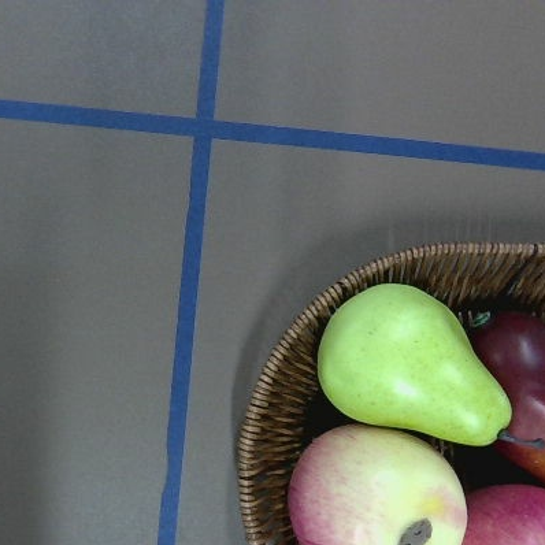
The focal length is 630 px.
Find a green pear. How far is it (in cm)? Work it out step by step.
Location: (397, 363)
Edges: (322, 340), (493, 377)
Size in the image = √((493 - 322)² + (377 - 340)²) = 175 px
True size ≈ 8.0 cm
Distance from the camera = focal length × true size / size in the image = 630 × 8.0 / 175 = 28.8 cm
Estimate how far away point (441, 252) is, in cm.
32.1
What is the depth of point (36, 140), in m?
0.347
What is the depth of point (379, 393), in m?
0.299
